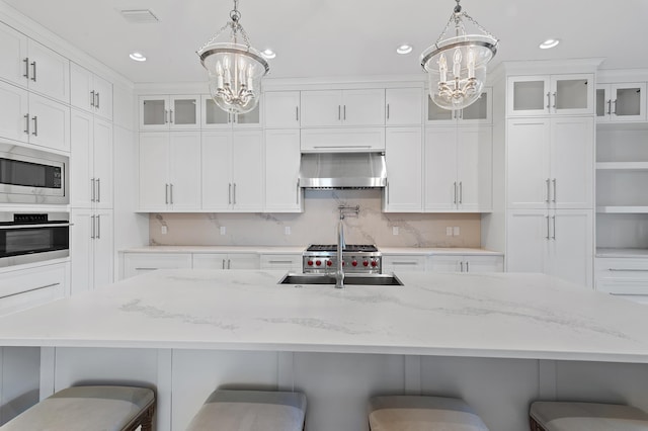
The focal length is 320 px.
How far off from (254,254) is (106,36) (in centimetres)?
235

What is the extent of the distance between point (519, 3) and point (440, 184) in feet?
5.63

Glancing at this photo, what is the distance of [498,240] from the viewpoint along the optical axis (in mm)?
3318

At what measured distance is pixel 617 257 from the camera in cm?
309

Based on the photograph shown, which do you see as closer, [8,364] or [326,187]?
[8,364]

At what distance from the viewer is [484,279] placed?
1.90m

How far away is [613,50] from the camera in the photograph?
2.91 m

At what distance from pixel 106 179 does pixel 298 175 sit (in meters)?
1.98

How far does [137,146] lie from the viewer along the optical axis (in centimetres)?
373

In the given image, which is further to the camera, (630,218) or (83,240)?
(630,218)

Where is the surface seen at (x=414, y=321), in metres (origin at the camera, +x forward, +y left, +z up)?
(1.17, -0.33, -0.39)

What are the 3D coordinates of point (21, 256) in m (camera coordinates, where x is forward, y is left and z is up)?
(2.41, 2.28, -0.31)

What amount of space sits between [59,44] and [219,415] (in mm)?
3291

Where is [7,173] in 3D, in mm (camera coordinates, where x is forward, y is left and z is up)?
(2318, 2295, 305)

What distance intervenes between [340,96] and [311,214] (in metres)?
1.41

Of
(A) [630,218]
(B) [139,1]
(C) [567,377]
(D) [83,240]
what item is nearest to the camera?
(C) [567,377]

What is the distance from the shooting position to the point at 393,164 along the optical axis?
3.55 m

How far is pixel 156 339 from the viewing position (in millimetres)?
1006

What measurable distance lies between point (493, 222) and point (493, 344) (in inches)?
111

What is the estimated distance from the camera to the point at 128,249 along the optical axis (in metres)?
3.52

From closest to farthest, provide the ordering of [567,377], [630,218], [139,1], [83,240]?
1. [567,377]
2. [139,1]
3. [83,240]
4. [630,218]

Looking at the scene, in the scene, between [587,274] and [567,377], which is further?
[587,274]

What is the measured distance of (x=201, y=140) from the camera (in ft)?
12.1
